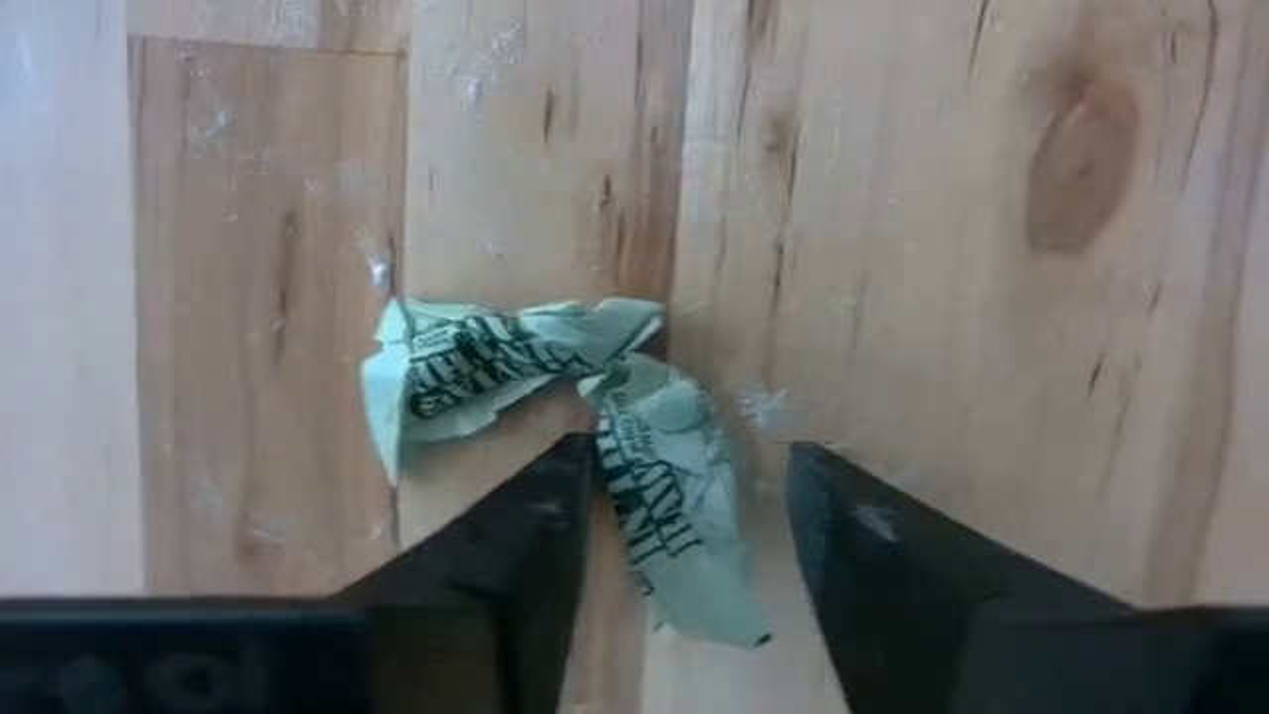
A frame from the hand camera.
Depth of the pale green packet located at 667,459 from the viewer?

Approx. 8.3 centimetres

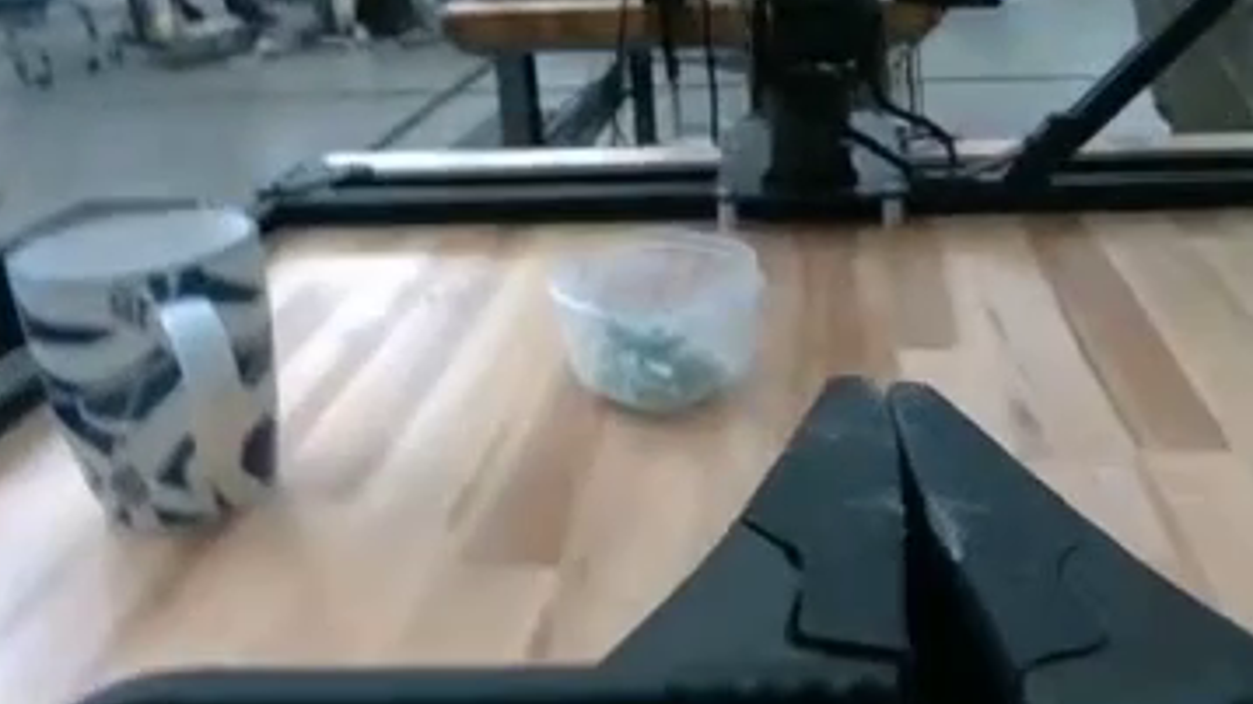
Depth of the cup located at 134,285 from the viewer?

Approx. 39.0 centimetres

